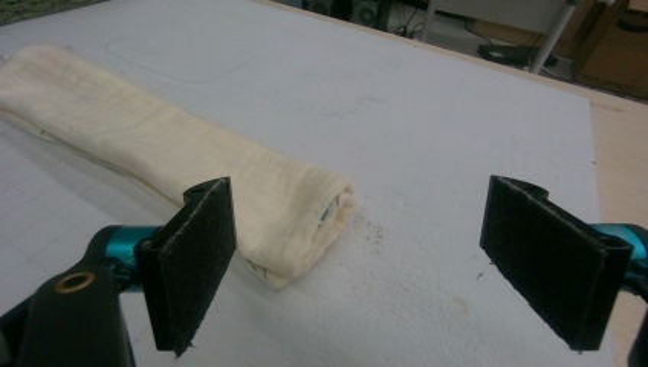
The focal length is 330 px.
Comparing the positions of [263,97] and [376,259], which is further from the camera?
[263,97]

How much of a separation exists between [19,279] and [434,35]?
2.533 meters

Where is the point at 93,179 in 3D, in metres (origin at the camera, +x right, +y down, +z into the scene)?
(-0.148, -0.002, 0.212)

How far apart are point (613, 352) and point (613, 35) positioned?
7.222ft

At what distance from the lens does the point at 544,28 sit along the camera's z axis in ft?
5.115

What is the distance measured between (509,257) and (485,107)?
0.872ft

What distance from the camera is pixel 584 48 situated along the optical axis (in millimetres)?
1889

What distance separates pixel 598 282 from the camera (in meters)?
0.064

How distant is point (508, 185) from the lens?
91mm

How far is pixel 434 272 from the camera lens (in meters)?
0.184

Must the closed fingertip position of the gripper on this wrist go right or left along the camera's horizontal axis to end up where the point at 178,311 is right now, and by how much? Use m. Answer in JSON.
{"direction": "left", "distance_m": 0.040}

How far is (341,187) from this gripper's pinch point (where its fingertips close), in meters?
0.073

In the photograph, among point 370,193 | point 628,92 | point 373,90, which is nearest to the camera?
point 370,193

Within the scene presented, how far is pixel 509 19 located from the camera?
1600mm

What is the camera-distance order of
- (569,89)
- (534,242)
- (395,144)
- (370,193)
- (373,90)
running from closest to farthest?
(534,242) < (370,193) < (395,144) < (373,90) < (569,89)

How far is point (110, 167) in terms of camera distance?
222 mm

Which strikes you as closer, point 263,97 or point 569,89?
point 263,97

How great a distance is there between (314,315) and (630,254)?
0.128 m

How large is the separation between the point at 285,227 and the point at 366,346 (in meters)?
0.071

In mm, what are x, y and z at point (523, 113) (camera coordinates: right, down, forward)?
(191, -66, 315)

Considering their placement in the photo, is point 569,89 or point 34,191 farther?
point 569,89

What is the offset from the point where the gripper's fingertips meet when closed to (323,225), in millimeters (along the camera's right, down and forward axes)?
(-9, 16, 66)

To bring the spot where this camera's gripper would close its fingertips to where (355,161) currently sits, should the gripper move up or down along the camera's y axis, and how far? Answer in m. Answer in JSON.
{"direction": "up", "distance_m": 0.023}

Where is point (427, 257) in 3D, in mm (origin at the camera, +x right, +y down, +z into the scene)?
(60, 43, 191)

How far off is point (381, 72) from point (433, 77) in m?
0.056

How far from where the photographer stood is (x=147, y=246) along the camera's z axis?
6.5 cm

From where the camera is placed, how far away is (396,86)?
1.094 feet
